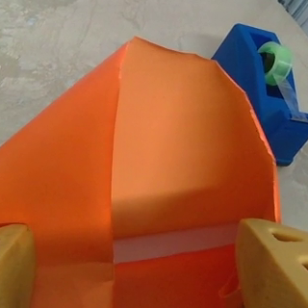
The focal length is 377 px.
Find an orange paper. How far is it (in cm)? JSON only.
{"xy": [162, 123], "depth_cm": 9.9}
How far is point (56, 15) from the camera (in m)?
0.436
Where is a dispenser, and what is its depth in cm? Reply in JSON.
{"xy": [264, 90], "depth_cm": 38.3}
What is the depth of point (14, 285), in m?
0.082
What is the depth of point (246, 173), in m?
0.099
